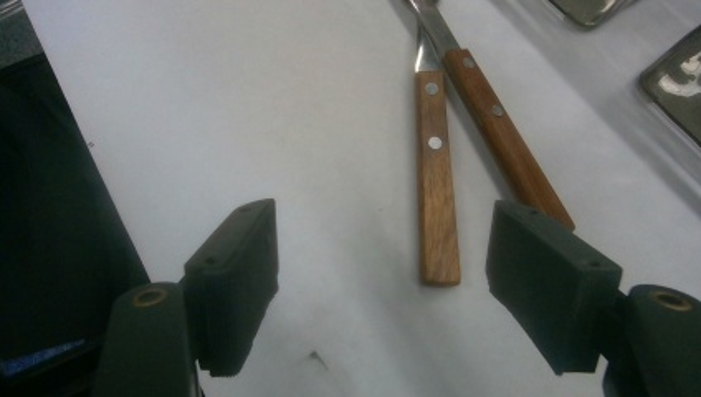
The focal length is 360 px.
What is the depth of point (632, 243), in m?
0.156
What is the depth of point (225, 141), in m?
0.174
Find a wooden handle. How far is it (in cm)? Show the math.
Position in the image: (526, 179)
Edges: (492, 151), (519, 135)
Size in pixels = √((519 - 492)² + (151 - 135)²) = 31 px
True size ≈ 1.3 cm
Distance = focal length · true size / size in pixels = 360 · 1.3 / 31 = 15.1 cm
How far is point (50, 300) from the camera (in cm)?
17.3
